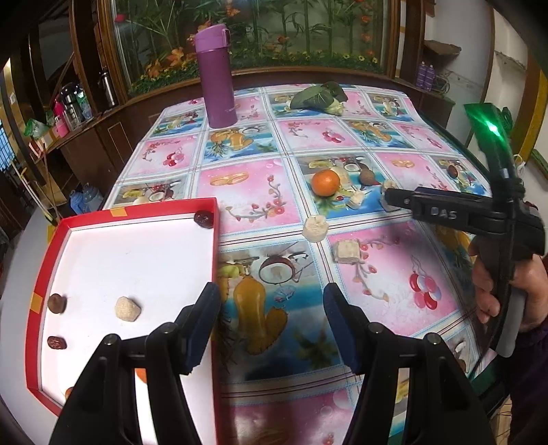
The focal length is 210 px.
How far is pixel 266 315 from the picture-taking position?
17.2 centimetres

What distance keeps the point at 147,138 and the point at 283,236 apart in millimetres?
401

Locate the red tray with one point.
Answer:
(211,274)

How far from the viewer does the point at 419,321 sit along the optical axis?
15.2cm

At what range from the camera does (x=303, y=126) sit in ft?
1.261

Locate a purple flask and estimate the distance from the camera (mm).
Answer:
(217,75), 309 mm

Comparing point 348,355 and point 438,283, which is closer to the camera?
point 348,355

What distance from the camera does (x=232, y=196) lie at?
0.868ft

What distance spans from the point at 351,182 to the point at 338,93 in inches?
11.54

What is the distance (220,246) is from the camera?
218 mm

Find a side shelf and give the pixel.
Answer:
(88, 129)

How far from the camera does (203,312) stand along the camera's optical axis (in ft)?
0.296

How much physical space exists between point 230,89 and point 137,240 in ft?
1.085

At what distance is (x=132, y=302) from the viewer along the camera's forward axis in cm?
15.6

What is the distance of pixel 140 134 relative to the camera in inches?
44.74

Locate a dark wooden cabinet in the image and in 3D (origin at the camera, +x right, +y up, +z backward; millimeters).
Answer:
(113, 136), at (-1046, 627, -997)

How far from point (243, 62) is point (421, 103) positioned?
1.228 metres

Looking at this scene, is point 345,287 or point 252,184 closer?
point 345,287

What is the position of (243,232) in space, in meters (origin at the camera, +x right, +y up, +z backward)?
(-0.031, -0.001, -0.228)

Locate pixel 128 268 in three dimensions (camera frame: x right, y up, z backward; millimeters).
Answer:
(-158, -40, -191)

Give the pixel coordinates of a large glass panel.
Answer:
[274, 30]

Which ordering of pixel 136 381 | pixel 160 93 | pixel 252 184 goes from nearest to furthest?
pixel 136 381, pixel 252 184, pixel 160 93

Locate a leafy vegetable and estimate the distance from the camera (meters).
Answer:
[318,96], 0.407 meters
